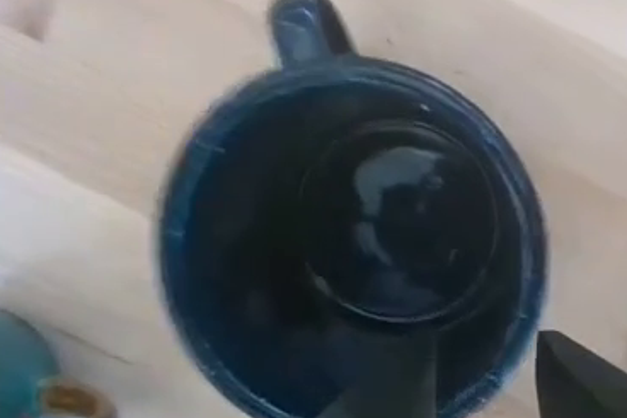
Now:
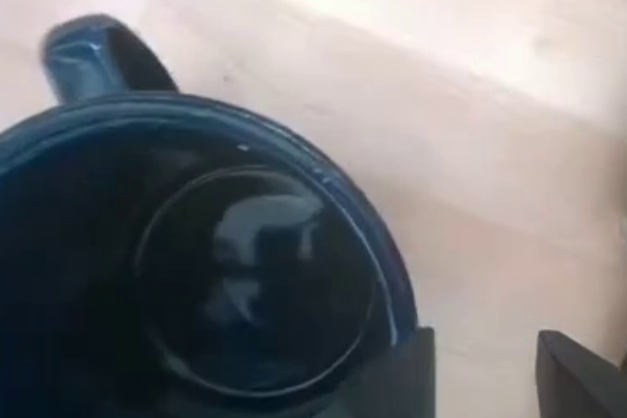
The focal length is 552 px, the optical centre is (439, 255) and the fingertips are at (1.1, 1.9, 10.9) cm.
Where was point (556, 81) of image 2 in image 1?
out of view
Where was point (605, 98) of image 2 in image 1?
out of view
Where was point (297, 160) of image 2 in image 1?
[470, 123]
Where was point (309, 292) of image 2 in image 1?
[435, 233]
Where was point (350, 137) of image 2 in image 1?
[493, 102]
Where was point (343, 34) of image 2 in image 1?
[499, 9]
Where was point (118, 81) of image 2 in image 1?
[324, 45]
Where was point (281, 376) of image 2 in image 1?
[408, 306]
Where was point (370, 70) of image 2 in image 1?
[518, 43]
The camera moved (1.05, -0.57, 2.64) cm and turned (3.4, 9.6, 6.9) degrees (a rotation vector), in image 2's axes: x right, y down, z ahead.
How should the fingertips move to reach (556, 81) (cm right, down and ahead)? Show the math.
Match in image 1: out of view, so can't triangulate
Estimated depth ≈ 21.2 cm
Right of the camera = (x - centre x) · depth / focal length = (556 - 439) · 21.2 / 552 = 4.5 cm
Down from the camera = (y - centre y) · depth / focal length = (81 - 255) · 21.2 / 552 = -6.7 cm
From the fingertips = (right, down, depth) - fingertips = (4.5, -6.7, 21.2) - (1.1, 1.9, 10.9) = (3.4, -8.6, 10.3) cm
Between the fingers? no
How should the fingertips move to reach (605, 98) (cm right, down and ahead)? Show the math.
Match in image 1: out of view, so can't triangulate
Estimated depth ≈ 21.5 cm
Right of the camera = (x - centre x) · depth / focal length = (605 - 439) · 21.5 / 552 = 6.5 cm
Down from the camera = (y - centre y) · depth / focal length = (98 - 255) · 21.5 / 552 = -6.1 cm
From the fingertips = (right, down, depth) - fingertips = (6.5, -6.1, 21.5) - (1.1, 1.9, 10.9) = (5.4, -8.0, 10.6) cm
Between the fingers? no
